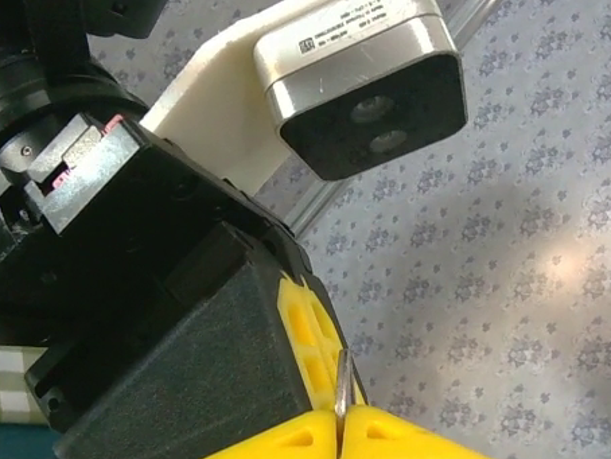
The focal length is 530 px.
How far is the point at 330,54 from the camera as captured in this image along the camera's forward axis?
0.108 meters

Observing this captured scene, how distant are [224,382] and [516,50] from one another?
810 mm

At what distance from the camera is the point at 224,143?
0.135m

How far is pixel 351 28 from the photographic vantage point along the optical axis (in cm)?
10.7

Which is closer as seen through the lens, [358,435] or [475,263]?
[358,435]

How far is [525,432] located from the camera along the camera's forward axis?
2.119ft

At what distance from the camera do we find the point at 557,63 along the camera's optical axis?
28.70 inches

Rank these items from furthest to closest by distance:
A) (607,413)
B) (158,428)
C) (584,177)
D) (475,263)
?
(475,263), (584,177), (607,413), (158,428)

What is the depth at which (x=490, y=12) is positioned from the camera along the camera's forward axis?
0.817 meters

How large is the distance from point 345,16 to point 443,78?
0.024 meters

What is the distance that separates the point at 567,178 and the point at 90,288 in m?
0.697

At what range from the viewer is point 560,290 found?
2.156ft

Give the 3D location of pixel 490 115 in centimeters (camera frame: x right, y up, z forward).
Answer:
(28.0, 17.3, 78.3)

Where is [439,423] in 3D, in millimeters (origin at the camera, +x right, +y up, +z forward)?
(188, -272, 724)

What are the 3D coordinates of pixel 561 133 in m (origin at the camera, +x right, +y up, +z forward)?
(0.351, 0.131, 0.702)

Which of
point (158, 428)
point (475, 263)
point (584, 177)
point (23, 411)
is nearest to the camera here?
point (158, 428)

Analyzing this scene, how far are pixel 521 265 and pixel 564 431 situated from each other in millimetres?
213

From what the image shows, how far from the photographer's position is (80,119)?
10.7 cm

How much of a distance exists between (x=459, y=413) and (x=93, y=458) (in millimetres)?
683

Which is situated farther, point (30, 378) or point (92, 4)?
point (92, 4)

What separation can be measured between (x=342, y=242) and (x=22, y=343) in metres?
0.806

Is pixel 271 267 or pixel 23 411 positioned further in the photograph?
pixel 23 411

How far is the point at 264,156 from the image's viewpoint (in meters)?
0.146
